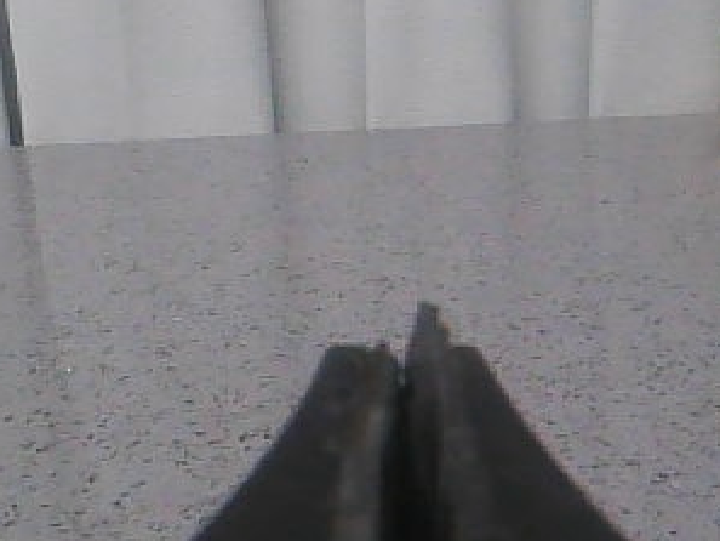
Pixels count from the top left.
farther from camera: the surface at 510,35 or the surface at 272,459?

The farther one is the surface at 510,35.

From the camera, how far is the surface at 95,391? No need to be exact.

The depth is 40 centimeters.

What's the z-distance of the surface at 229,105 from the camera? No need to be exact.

About 71 centimeters.

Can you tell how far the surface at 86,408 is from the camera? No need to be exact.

It's roughly 39 centimeters from the lens.

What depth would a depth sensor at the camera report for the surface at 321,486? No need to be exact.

The surface at 321,486 sits about 9 centimeters away.

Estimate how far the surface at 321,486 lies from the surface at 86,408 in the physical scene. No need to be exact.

Estimated: 32 centimeters.

